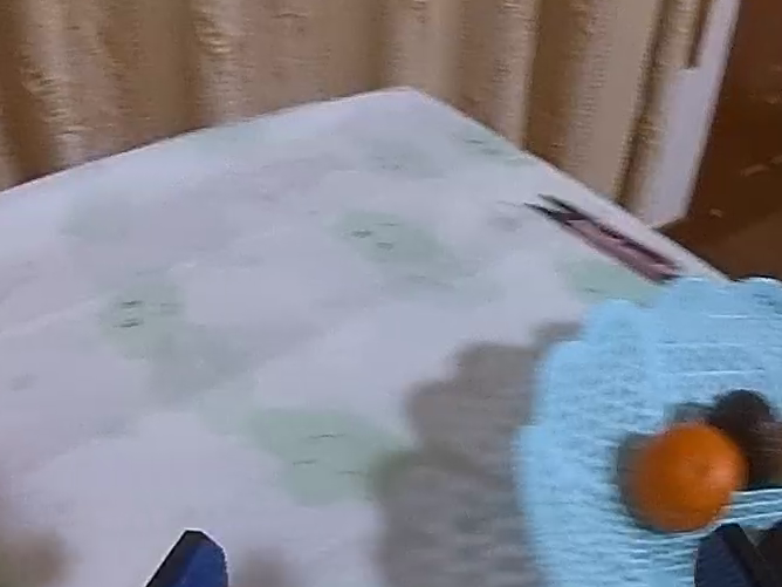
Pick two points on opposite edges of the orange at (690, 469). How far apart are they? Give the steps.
Real span ≈ 4.3 cm
Endpoints: (640, 520), (725, 435)
Apparent span = √((725 − 640)² + (520 − 435)²) = 120 px
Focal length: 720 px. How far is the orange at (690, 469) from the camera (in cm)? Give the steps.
Depth = focal length × real span ÷ apparent span = 720 × 4.3 ÷ 120 = 25.8 cm
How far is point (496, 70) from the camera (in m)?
0.822
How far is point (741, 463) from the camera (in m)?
0.245
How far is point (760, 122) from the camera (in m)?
1.610
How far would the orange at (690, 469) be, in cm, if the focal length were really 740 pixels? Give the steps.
Depth = focal length × real span ÷ apparent span = 740 × 4.3 ÷ 120 = 26.5 cm
